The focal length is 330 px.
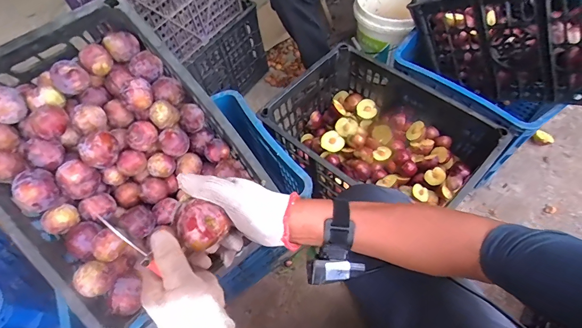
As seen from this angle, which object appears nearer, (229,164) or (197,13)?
(229,164)

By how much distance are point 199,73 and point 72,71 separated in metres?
0.475

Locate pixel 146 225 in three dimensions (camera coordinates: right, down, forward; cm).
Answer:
(-26.8, 11.4, 61.0)

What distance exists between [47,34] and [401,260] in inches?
25.62

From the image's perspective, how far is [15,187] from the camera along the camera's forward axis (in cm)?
51.0

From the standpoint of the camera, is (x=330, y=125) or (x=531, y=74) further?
(x=330, y=125)

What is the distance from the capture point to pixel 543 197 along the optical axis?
927mm

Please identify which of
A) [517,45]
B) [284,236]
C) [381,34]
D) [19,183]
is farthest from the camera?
[381,34]

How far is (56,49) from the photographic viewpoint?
57.5cm

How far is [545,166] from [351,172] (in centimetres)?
59.7

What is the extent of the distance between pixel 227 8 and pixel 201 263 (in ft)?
2.776

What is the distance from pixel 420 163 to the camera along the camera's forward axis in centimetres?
82.9

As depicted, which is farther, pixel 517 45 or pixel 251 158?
pixel 517 45

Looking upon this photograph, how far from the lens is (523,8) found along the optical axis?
27.17 inches

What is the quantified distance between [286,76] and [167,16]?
0.519 meters

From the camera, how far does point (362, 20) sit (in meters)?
1.036

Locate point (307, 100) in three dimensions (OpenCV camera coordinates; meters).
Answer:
(0.048, -0.186, 0.964)

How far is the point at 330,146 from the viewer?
925 mm

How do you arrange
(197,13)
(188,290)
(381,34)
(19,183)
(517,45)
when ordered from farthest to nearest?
(381,34) > (197,13) > (517,45) > (19,183) > (188,290)

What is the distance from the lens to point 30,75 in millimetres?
580

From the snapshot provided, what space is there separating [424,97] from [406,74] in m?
0.077

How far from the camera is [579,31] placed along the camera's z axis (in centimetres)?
68.8

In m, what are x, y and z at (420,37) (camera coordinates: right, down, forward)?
(0.350, -0.341, 0.889)
